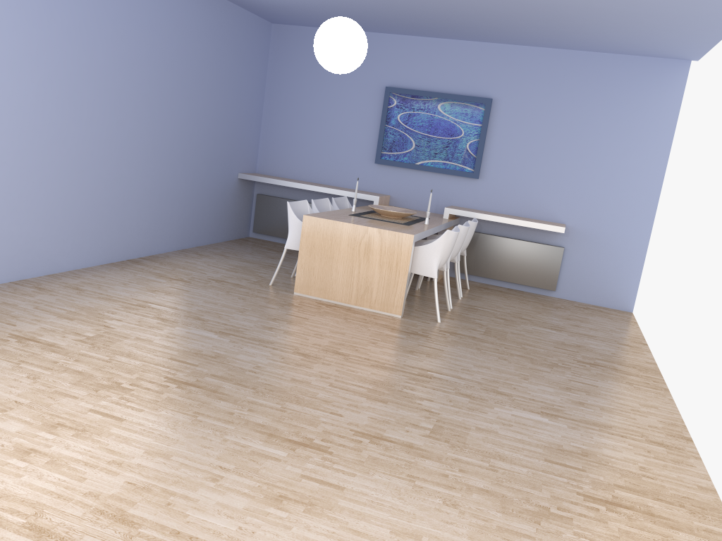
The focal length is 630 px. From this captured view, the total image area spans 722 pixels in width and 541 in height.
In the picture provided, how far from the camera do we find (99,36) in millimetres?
5099

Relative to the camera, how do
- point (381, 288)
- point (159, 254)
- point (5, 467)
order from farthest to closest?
1. point (159, 254)
2. point (381, 288)
3. point (5, 467)

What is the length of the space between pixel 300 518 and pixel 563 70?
5953 mm

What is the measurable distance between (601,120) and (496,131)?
112 centimetres

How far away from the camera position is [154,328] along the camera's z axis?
163 inches

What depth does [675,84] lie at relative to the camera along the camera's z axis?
6475 mm

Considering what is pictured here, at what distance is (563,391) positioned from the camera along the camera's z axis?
4078 millimetres

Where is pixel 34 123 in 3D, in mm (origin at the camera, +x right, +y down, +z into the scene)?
(-2432, -1094, 4653)

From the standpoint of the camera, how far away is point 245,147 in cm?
772

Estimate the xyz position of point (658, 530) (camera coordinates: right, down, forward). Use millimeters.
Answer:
(1227, 1073, 2576)

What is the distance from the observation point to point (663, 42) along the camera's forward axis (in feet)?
19.0

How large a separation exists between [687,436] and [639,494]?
0.99m

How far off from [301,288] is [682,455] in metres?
3.26

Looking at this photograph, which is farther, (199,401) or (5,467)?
(199,401)

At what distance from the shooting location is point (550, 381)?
4.23 m

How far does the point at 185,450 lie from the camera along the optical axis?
2671 millimetres

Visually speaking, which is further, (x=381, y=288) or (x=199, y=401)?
(x=381, y=288)

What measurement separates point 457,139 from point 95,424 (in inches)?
213

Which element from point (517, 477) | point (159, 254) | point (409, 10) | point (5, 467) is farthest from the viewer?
point (159, 254)

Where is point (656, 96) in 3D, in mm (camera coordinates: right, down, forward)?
(3096, -1819, 6545)

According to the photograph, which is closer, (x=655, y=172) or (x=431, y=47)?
(x=655, y=172)

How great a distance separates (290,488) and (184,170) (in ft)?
15.7

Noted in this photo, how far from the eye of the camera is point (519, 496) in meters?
2.68
